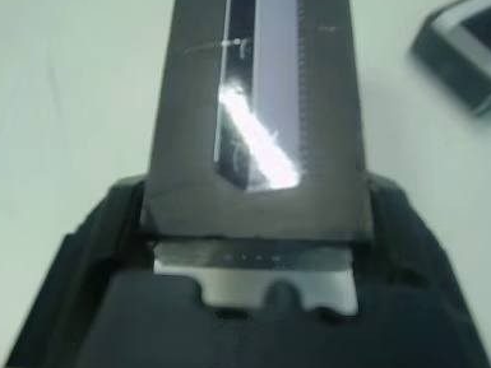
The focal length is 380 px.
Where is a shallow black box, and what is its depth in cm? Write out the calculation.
Pixel: (258, 152)
Edge pixels: (163, 84), (358, 86)
Size in pixels = sqrt((358 - 163)^2 + (86 - 84)^2) = 195 px
Real size ≈ 5.1 cm
Distance from the camera = focal length * real size / size in pixels = 380 * 5.1 / 195 = 9.9 cm
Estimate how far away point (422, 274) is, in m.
0.07
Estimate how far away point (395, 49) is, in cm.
19.1
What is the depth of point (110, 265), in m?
0.08
